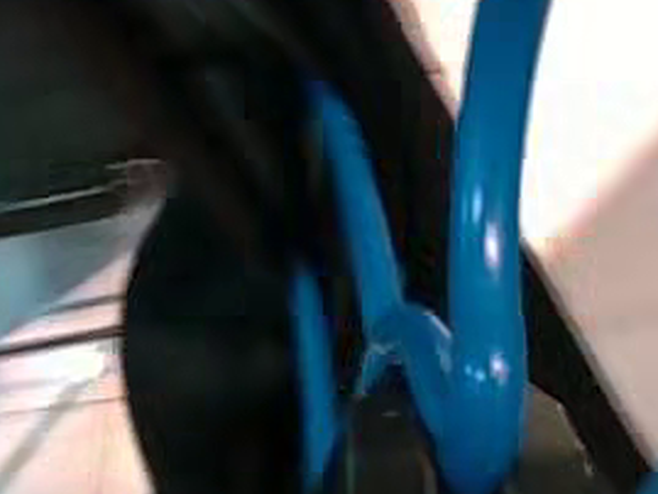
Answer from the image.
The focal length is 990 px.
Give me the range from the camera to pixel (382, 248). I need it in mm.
115 millimetres

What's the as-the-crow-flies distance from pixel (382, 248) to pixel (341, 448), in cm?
4.2 centimetres

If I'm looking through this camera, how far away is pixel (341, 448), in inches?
3.0 inches

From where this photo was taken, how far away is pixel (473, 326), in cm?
7.8 centimetres

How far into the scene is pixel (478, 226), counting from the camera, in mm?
82 millimetres

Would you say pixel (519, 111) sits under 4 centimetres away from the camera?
no

